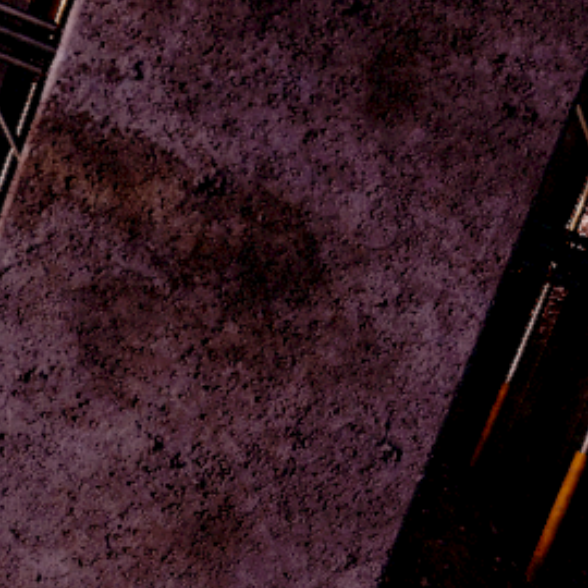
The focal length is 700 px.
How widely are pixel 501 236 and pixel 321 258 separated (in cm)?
23

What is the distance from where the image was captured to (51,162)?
0.86 m

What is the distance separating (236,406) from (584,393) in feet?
17.0

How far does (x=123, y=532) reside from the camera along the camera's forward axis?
920mm

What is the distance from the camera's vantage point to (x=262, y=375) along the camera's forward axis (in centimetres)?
89

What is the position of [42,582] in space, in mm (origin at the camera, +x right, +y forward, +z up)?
(-313, 931, -365)

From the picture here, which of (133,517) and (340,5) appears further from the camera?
(133,517)

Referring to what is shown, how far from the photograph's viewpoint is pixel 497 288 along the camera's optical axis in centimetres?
87

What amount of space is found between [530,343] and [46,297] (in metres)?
4.85

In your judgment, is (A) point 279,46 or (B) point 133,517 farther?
(B) point 133,517

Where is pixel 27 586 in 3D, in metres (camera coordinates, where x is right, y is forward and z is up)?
(-0.33, 0.93, -0.37)

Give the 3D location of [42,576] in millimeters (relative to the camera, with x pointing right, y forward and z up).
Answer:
(-313, 930, -356)

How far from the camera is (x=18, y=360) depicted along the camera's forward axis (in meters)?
0.89

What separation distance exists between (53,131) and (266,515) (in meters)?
0.54

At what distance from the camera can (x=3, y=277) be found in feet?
2.88

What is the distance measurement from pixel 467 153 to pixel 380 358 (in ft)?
0.92

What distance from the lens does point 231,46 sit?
2.74 ft

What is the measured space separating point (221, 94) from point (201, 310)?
0.86ft

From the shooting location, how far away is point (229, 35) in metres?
0.83

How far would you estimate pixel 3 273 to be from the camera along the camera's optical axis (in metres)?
0.88

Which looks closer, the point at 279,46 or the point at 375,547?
the point at 279,46
